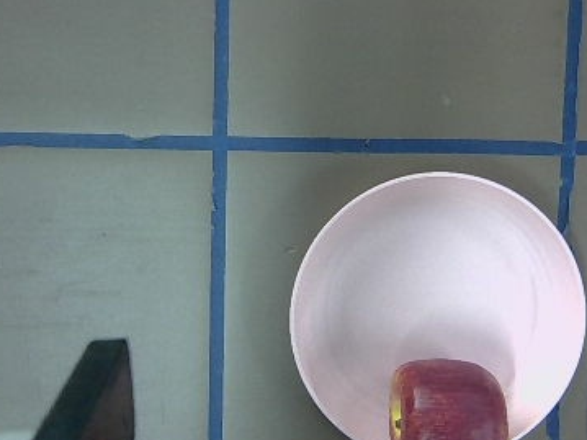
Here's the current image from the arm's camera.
Looking through the camera, the apple @ (445, 421) is about 468 mm away.
By my estimate, point (440, 337) is 538 mm from the camera.
Comparing point (308, 393) with point (486, 406), the object at greater depth is point (308, 393).
Point (362, 239) appears at a camera distance of 524 mm.
Point (118, 269) and the apple @ (445, 421) sit about 238 mm from each other.
distance from point (486, 406) to point (165, 38) is roughly 314 mm
The z-distance from the camera to point (527, 259) is 526 mm.
